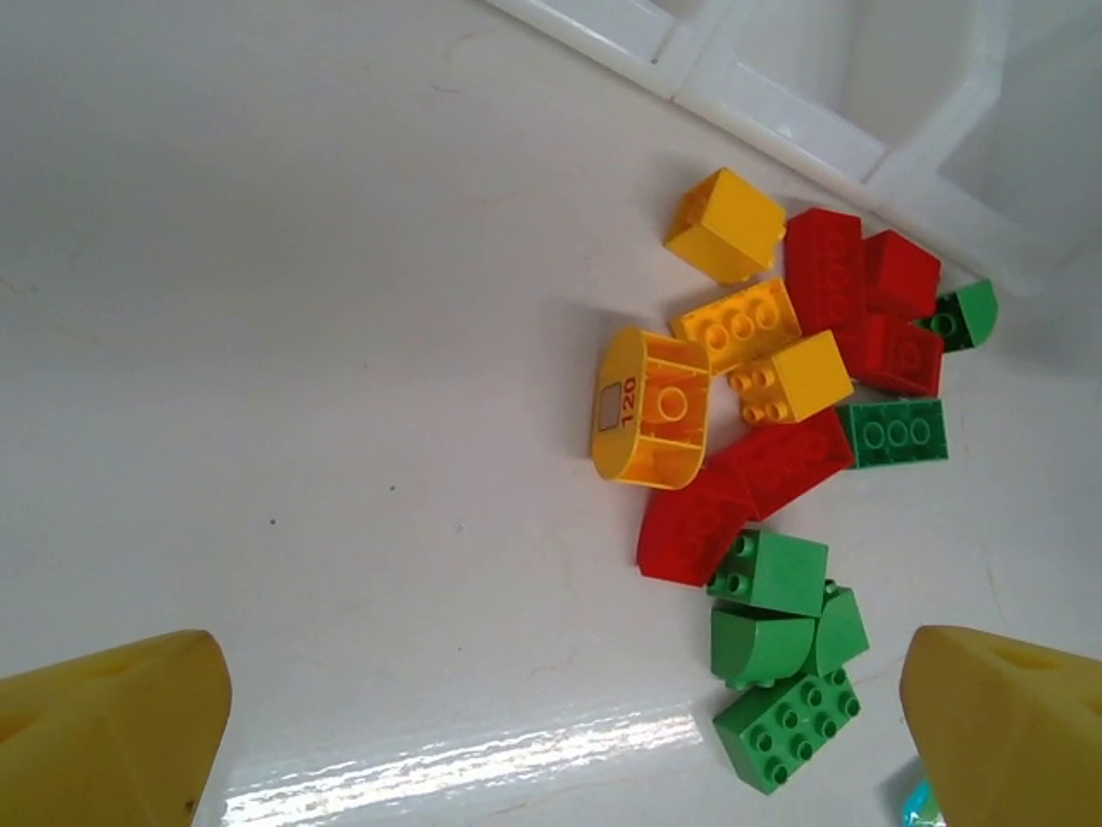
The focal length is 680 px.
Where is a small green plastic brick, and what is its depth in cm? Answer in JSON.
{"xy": [775, 727], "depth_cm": 29.2}
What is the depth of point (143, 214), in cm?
23.5
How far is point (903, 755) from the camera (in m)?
0.34
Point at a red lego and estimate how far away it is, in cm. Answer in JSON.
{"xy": [901, 271], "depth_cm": 33.4}
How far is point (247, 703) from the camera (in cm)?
23.2
